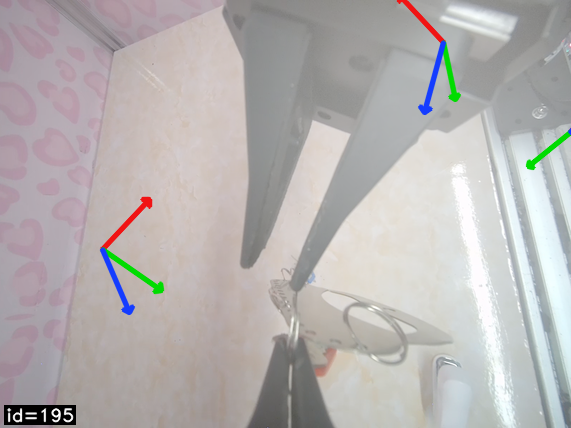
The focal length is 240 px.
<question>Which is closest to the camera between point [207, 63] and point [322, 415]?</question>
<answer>point [322, 415]</answer>
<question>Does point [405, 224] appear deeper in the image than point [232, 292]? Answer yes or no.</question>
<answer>No.</answer>
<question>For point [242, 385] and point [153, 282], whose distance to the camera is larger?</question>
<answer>point [153, 282]</answer>
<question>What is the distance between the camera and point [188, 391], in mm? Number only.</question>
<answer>353</answer>
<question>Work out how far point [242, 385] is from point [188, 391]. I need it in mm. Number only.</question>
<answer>90</answer>
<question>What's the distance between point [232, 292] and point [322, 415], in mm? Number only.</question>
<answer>320</answer>
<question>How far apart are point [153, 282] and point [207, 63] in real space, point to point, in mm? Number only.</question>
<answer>400</answer>
